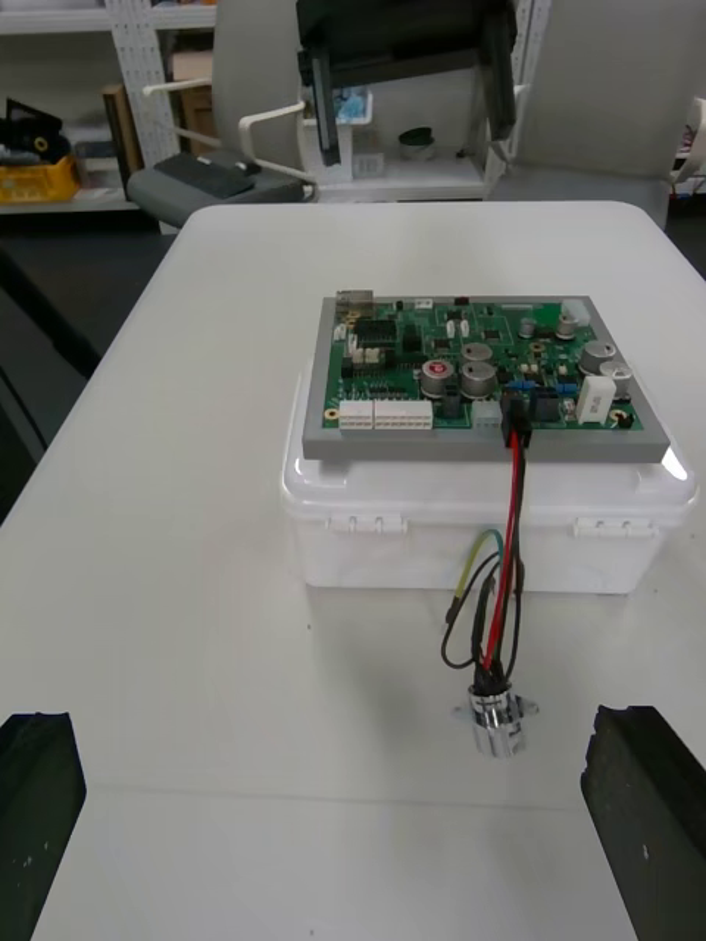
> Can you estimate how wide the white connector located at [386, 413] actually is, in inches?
0.6in
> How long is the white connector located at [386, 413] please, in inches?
1.2in
